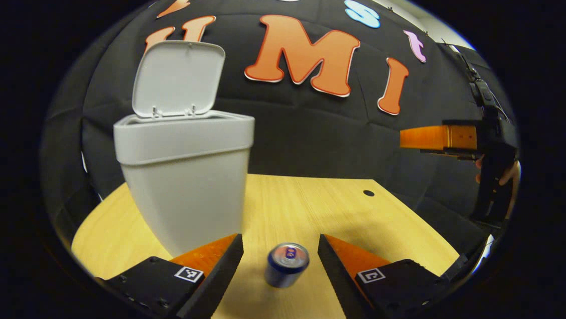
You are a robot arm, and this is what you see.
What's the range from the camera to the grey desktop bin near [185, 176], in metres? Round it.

About 0.18 m.

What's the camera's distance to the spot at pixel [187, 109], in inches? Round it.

About 13 in.

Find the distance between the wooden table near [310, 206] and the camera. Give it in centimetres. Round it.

About 50 cm.

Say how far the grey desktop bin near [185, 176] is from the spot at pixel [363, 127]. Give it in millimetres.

About 628 mm.

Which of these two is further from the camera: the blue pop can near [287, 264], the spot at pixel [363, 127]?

The spot at pixel [363, 127].

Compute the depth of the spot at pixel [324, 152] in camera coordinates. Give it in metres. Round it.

About 0.62 m.

